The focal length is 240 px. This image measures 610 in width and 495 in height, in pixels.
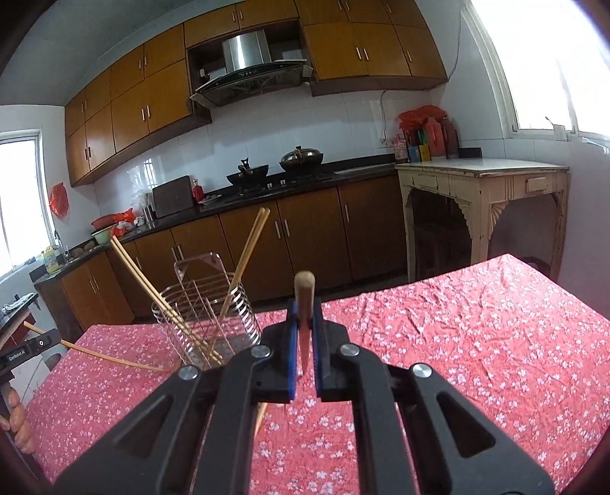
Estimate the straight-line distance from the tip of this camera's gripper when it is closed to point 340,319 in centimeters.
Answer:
28.7

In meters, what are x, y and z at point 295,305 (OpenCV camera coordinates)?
(-0.004, 0.027, 0.109)

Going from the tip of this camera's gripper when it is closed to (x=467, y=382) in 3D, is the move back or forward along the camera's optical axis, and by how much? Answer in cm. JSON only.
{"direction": "forward", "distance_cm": 7.1}

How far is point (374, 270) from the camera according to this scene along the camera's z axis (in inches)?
61.99

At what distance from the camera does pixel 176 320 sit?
306 mm

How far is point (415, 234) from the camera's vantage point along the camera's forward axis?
1308 millimetres

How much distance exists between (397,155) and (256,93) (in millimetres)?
1286

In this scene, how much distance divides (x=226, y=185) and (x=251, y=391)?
202.0cm

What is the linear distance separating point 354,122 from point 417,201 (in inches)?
35.96

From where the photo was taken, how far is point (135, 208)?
5.932 ft

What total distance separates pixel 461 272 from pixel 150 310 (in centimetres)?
209.5

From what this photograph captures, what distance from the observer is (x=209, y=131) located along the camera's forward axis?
5.649ft

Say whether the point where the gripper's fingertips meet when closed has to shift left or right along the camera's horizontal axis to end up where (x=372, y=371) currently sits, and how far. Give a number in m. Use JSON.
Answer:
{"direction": "right", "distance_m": 0.021}

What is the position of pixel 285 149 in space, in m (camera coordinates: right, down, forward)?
(-0.152, -0.815, 1.807)

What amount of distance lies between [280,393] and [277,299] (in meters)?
1.618

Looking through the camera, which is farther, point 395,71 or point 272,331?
point 395,71

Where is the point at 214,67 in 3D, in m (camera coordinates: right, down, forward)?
(-0.795, -1.600, 1.504)

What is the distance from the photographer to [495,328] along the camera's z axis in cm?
25.9

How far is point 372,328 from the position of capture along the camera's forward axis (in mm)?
353

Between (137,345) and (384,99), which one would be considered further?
(384,99)

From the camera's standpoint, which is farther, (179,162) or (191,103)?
(179,162)

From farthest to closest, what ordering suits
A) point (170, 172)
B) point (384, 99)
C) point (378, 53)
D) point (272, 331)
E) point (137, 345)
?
point (170, 172) → point (384, 99) → point (378, 53) → point (137, 345) → point (272, 331)

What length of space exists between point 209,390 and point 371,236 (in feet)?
4.917

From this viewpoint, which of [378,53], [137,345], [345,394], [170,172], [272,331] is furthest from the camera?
[170,172]

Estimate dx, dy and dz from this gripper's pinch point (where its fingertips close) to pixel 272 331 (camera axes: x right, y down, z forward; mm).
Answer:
(-14, -1, -36)

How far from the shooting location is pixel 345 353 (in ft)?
0.250

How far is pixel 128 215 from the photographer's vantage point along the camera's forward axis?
5.847ft
